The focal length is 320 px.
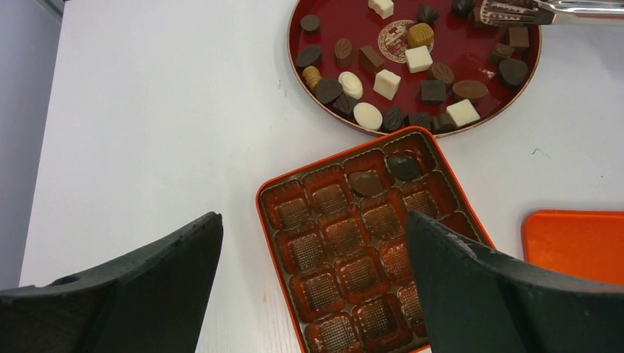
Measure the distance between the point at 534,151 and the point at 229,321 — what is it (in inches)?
14.71

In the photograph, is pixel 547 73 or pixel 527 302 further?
pixel 547 73

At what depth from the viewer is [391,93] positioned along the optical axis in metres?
0.372

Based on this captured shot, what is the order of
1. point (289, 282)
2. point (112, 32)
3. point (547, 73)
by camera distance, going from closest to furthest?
point (289, 282), point (547, 73), point (112, 32)

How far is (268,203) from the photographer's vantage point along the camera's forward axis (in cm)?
32.7

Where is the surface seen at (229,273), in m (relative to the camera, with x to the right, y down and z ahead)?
(-0.094, 0.103, 0.339)

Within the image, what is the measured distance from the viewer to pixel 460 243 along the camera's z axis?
0.100 m

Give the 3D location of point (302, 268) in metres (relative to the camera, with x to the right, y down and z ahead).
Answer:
(-0.015, 0.092, 0.323)

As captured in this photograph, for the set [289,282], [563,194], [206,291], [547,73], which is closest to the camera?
[206,291]

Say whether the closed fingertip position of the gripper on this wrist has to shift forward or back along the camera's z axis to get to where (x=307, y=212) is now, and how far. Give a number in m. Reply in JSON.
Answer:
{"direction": "forward", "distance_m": 0.186}

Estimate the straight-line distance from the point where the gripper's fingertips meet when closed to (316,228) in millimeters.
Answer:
186

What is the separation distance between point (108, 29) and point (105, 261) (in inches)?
13.80

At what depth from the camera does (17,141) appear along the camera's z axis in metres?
0.432

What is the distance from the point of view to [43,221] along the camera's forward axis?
38.5cm

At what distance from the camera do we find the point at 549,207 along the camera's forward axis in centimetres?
32.5

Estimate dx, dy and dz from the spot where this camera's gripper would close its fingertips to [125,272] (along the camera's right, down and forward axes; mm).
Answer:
(-46, 5, -70)

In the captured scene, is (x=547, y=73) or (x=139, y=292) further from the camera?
(x=547, y=73)

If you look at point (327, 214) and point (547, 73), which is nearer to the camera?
point (327, 214)

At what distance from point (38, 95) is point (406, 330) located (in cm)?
59.5

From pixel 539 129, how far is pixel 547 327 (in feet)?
1.218

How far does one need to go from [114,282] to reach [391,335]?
28.0cm

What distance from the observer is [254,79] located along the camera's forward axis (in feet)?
1.373

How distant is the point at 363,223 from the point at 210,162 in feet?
0.647

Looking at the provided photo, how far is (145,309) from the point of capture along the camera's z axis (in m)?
0.081

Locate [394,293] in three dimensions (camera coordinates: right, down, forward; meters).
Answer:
(0.075, 0.112, 0.307)

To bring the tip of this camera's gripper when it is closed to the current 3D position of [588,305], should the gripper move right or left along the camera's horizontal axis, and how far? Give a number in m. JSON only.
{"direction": "right", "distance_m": 0.044}

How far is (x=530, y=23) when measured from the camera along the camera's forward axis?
0.351 metres
